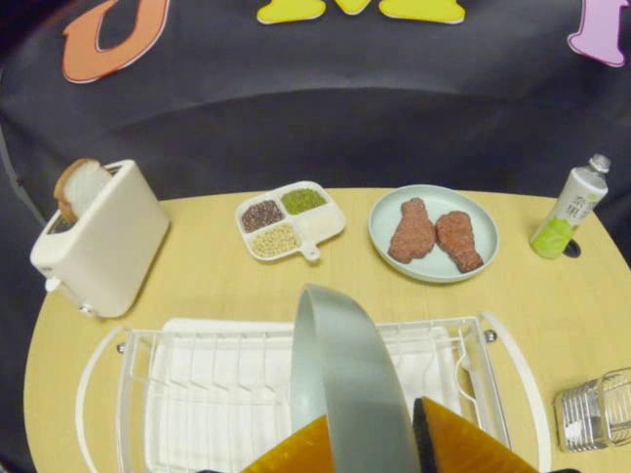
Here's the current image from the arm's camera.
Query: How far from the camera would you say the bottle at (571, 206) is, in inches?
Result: about 13.3in
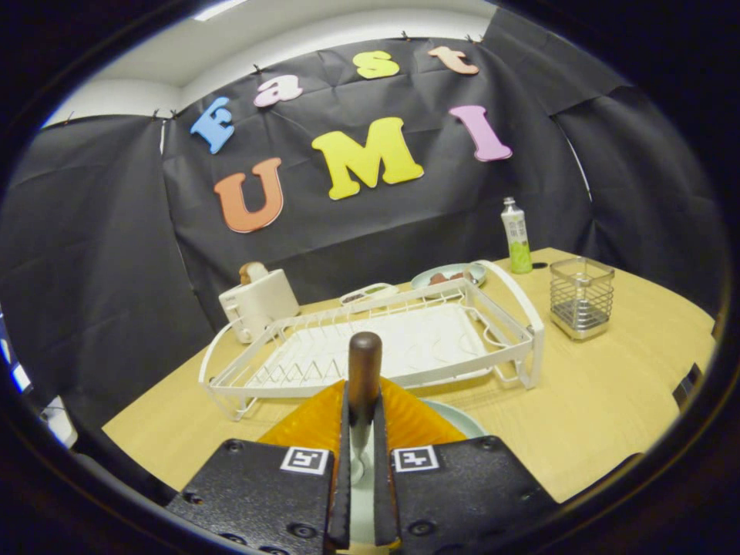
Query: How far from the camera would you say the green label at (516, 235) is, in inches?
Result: about 20.9in
